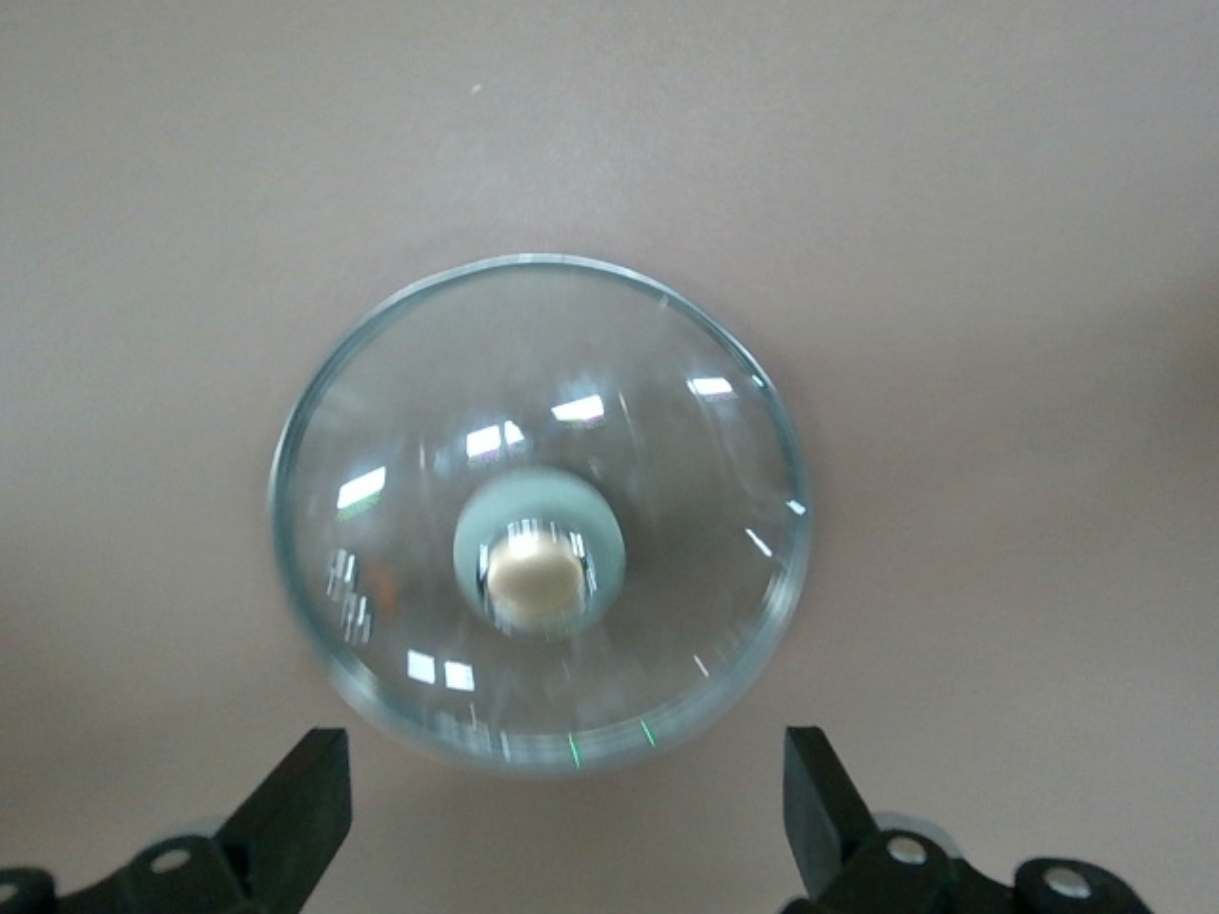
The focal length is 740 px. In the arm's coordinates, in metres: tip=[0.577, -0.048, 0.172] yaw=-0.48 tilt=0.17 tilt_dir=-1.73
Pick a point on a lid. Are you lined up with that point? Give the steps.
Lid: pixel (543, 515)
Going straight down, the gripper lands at: (570, 518)
Gap right in the picture ≈ -0.012 m
Gap up in the picture ≈ 0.002 m
Picture right, in the arm's axes = (cos(yaw), sin(yaw)) = (cos(-0.48), sin(-0.48)) = (0.887, -0.462)
Picture up, in the arm's axes = (-sin(yaw), cos(yaw)) = (0.462, 0.887)
Move = gap right × picture right + gap up × picture up = -0.012 × (0.887, -0.462) + 0.002 × (0.462, 0.887) = (-0.010, 0.007) m
Goal = tip + move = (0.577, -0.048) + (-0.010, 0.007) = (0.567, -0.041) m
Distance to move = √((-0.010)² + 0.007²) = 0.012 m
Lined up (within 0.02 m)? 0.012 < 0.02, so yes
